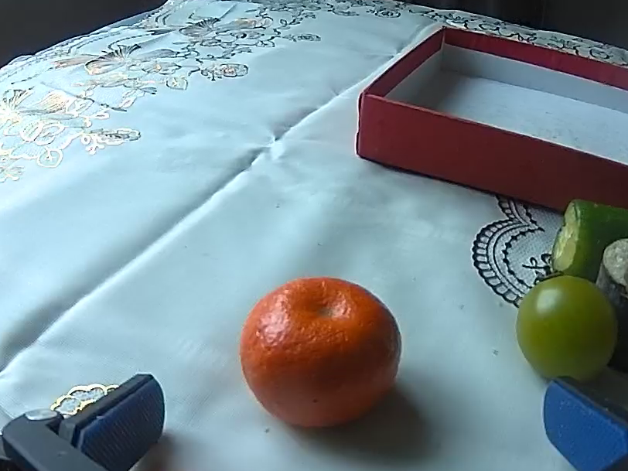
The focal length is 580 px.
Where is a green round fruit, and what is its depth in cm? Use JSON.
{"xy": [566, 321], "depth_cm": 16.7}
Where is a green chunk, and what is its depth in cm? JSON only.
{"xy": [592, 226], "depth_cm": 21.1}
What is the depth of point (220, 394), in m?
0.164
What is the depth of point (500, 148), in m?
0.256
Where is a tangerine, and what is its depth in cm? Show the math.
Pixel: (322, 345)
Edge pixels: (240, 352), (400, 352)
Size in the image = 400 - 240 = 160 px
Physical size: about 4.4 cm
Depth = focal length * physical size / size in the image = 580 * 4.4 / 160 = 15.9 cm
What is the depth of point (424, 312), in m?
0.204
